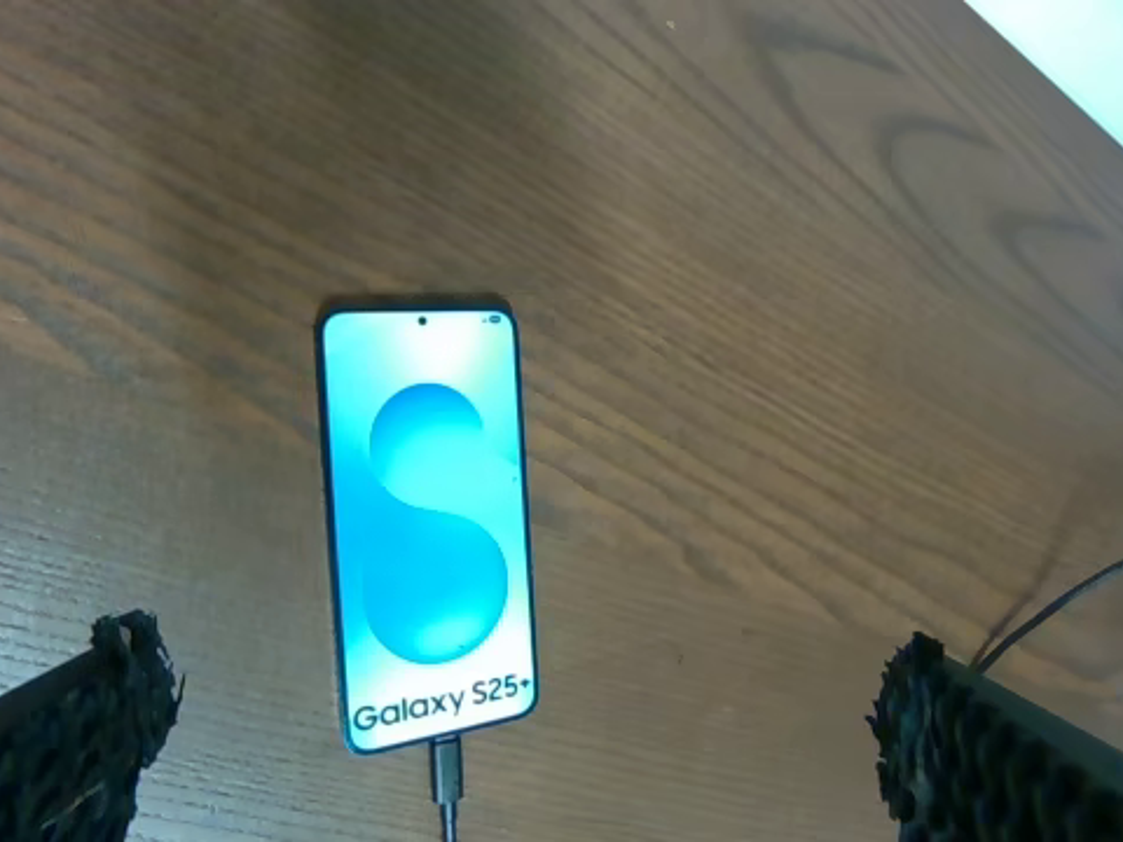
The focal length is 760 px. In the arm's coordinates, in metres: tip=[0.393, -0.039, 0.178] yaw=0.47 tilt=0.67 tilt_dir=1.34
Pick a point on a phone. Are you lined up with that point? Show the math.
Phone: at (419, 377)
Where the gripper would land, going straight down: (273, 538)
Gap right in the picture ≈ 0.048 m
Gap up in the picture ≈ 0.056 m
Picture right, in the arm's axes = (cos(yaw), sin(yaw)) = (cos(0.47), sin(0.47)) = (0.892, 0.453)
Picture up, in the arm's axes = (-sin(yaw), cos(yaw)) = (-0.453, 0.892)
Move = gap right × picture right + gap up × picture up = 0.048 × (0.892, 0.453) + 0.056 × (-0.453, 0.892) = (0.017, 0.072) m
Goal = tip + move = (0.393, -0.039) + (0.017, 0.072) = (0.410, 0.033) m
Length of the move = √(0.017² + 0.072²) = 0.074 m
Lined up (within 0.02 m)? 0.074 ≥ 0.02, so no
